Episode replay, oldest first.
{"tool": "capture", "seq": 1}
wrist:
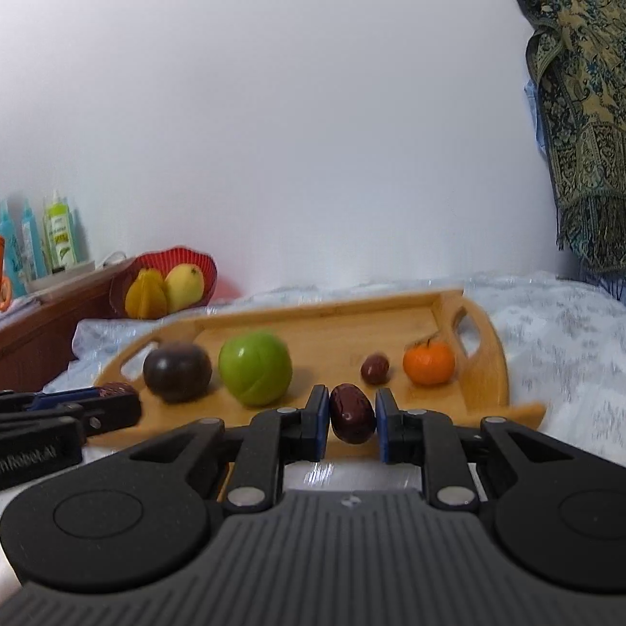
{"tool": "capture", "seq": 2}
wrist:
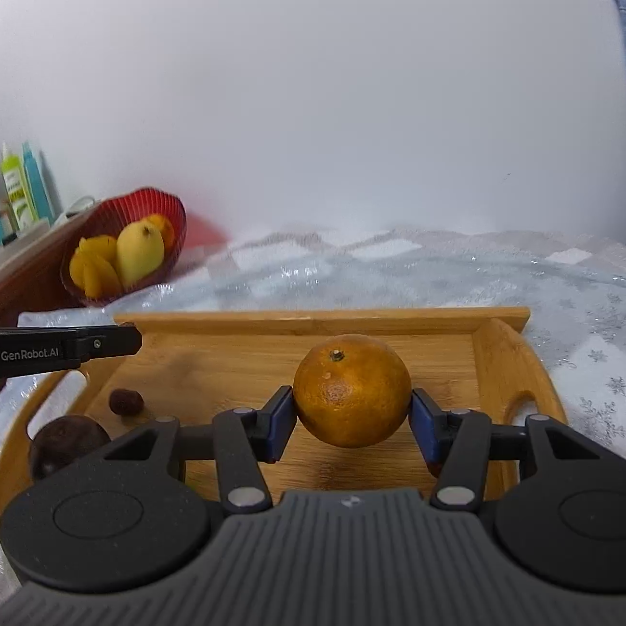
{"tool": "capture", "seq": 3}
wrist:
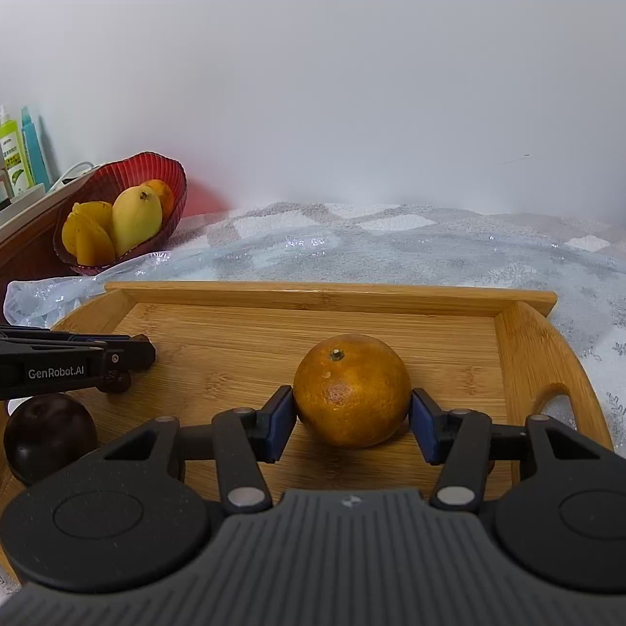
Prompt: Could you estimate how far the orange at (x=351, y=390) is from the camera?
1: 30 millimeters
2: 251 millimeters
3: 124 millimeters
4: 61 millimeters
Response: 3

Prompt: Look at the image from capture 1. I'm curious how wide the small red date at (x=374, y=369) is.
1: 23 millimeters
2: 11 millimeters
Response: 1

